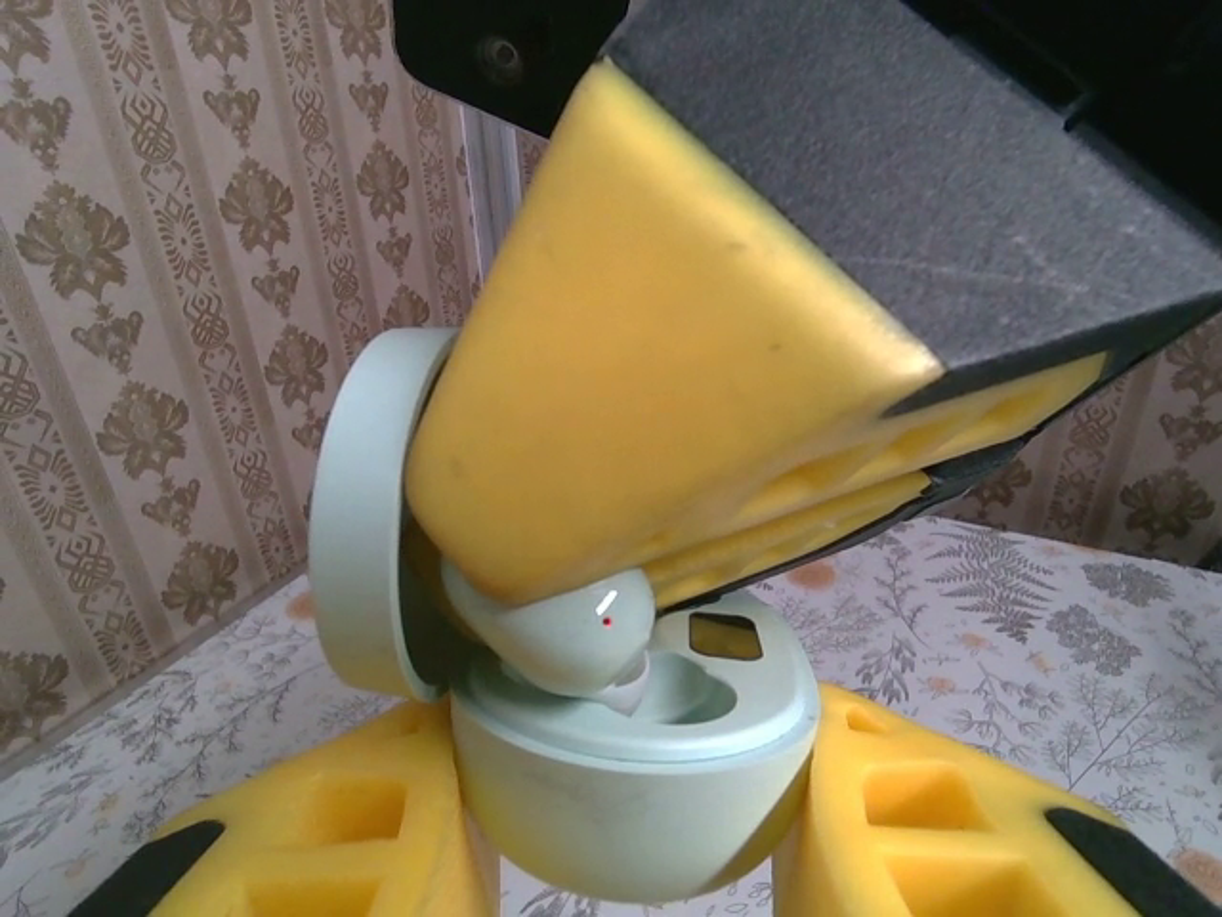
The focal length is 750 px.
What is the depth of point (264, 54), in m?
0.570
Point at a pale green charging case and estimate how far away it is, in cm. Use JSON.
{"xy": [650, 774], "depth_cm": 6.7}
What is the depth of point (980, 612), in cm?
56.5
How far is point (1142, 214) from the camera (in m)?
0.059
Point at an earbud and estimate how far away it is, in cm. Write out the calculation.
Position in the image: (571, 639)
Edge pixels: (471, 627), (650, 636)
Size in the image = √((650 − 471)² + (636 − 627)²) = 179 px
True size ≈ 1.6 cm
Distance = focal length × true size ÷ size in the image = 750 × 1.6 ÷ 179 = 6.7 cm
